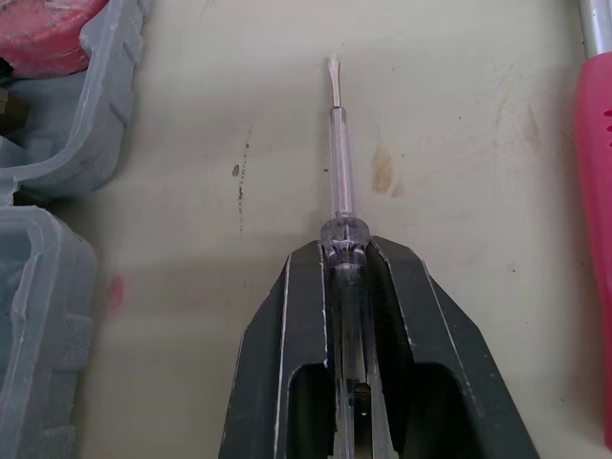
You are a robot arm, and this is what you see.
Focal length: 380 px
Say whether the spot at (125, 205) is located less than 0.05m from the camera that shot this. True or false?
False.
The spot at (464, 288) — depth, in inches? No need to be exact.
About 4in.
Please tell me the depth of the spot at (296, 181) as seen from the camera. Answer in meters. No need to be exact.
About 0.11m.
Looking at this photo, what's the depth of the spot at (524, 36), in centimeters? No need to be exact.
About 12cm.
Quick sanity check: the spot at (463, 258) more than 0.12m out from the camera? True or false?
False.
